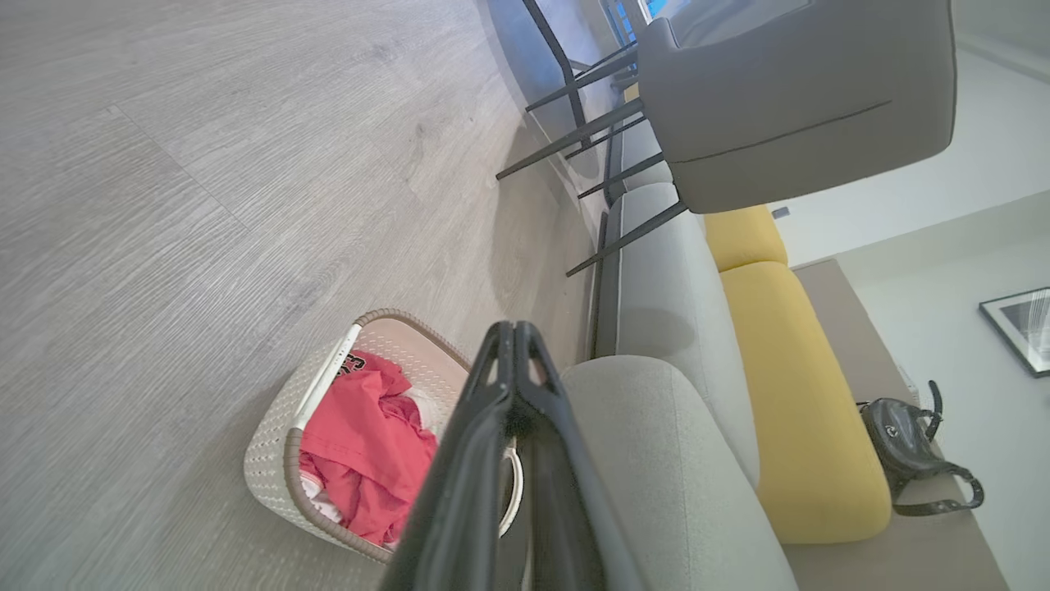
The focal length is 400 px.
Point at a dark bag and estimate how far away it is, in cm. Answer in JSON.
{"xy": [902, 443], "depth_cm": 132.8}
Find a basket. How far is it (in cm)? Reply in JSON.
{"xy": [271, 434], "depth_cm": 36.0}
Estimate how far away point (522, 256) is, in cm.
107.1
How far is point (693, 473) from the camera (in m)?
0.585
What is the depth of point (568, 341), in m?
1.129
